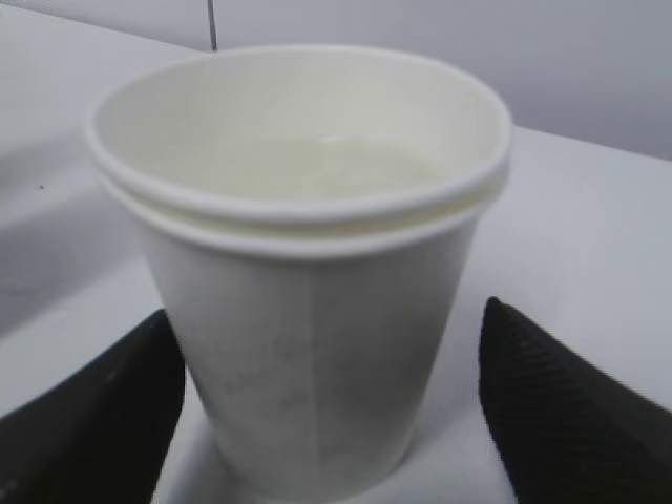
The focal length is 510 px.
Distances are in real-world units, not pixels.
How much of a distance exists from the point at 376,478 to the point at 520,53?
0.936 ft

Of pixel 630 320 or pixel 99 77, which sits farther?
pixel 99 77

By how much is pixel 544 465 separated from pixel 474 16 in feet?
0.99

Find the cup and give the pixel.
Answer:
(305, 347)

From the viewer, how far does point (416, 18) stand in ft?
1.15

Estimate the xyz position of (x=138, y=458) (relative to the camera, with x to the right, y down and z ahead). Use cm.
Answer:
(-3.6, 4.1, 9.4)

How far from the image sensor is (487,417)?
0.384 ft

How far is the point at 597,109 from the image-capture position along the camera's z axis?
1.040 ft

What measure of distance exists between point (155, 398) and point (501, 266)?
0.14 metres

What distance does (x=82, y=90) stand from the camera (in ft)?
1.20

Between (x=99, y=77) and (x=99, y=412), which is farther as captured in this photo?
(x=99, y=77)

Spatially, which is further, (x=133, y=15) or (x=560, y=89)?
(x=133, y=15)

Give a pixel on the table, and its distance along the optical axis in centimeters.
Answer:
[588, 231], 21.2 centimeters

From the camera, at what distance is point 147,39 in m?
0.47

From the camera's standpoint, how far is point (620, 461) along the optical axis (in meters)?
0.07

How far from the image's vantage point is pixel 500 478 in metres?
0.12

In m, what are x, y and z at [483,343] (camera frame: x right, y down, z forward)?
(0.034, 0.026, 0.120)

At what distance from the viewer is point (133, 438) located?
92 millimetres

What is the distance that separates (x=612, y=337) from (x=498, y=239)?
0.192ft
